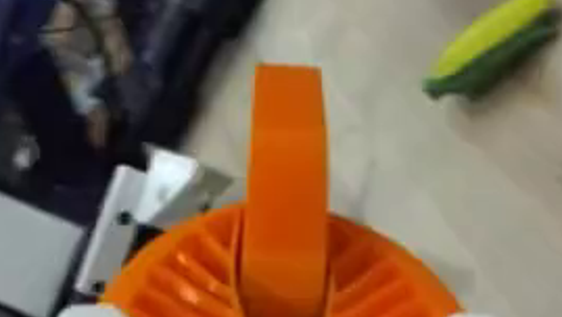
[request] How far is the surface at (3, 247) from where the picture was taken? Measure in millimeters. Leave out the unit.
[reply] 403
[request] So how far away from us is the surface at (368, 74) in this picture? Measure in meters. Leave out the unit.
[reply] 0.630
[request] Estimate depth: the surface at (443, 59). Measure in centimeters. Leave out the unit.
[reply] 49.3
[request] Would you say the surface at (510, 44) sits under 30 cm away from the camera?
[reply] no
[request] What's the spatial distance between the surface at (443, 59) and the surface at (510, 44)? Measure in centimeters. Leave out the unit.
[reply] 4.3
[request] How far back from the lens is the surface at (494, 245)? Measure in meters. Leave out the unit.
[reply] 0.444
